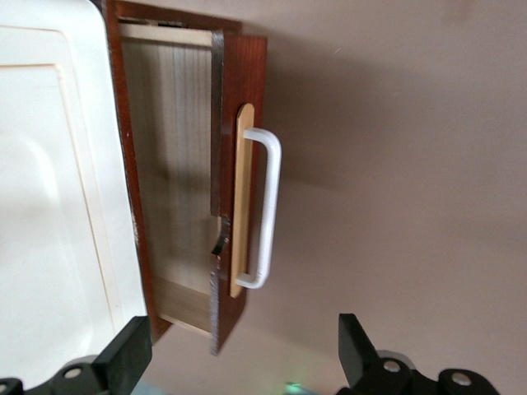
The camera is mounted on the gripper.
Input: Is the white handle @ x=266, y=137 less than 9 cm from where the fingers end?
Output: no
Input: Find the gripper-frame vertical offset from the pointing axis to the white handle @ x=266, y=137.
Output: 8.8 cm up
